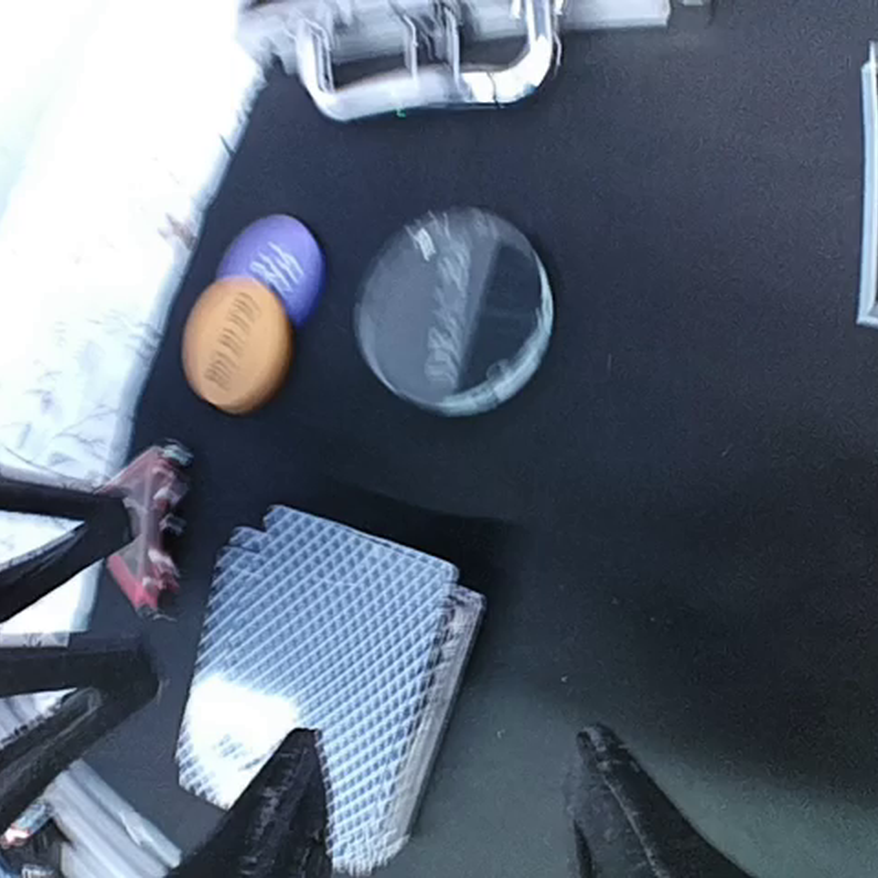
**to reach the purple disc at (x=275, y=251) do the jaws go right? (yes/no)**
no

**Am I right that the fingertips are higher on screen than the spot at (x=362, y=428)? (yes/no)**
no

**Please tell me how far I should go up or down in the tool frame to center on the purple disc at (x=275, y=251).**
5.5 cm up

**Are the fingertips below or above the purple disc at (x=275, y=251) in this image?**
below

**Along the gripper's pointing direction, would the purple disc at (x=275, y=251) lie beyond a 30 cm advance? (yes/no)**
no

